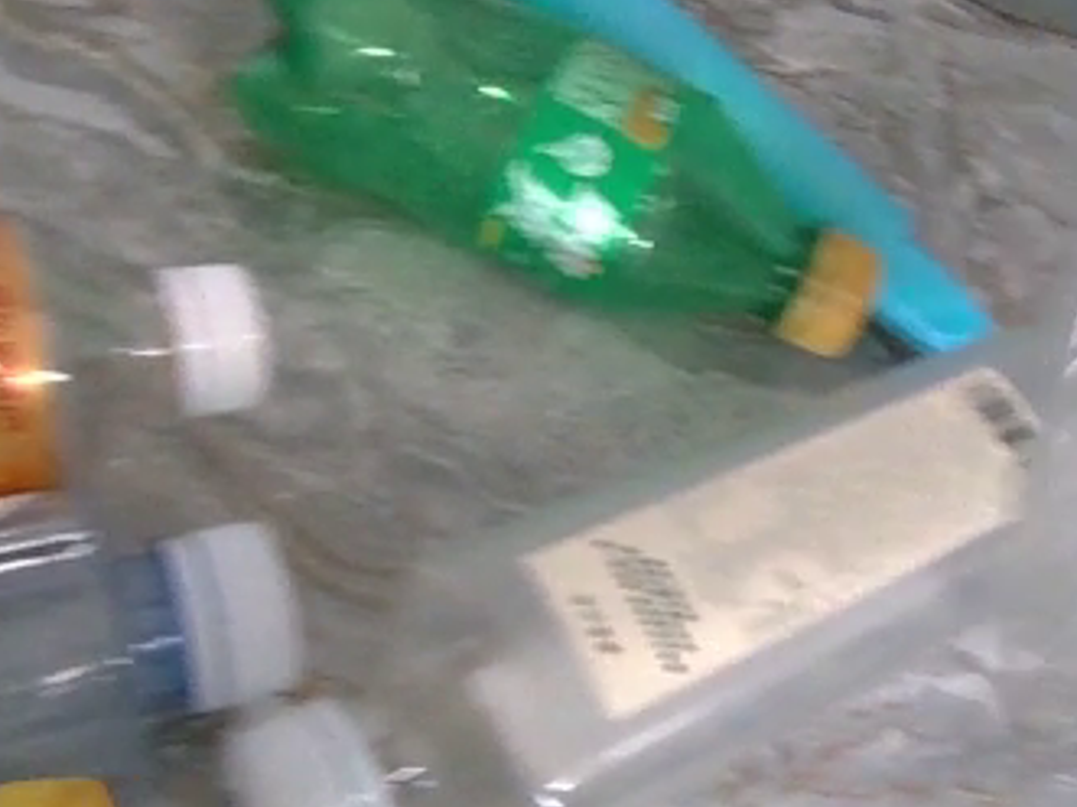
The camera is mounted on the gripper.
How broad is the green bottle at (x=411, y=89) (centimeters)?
I'd put it at 5.5 centimeters.
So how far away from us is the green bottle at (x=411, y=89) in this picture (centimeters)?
Estimated at 28.3 centimeters.
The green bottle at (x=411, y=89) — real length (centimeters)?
Best guess, 15.3 centimeters.
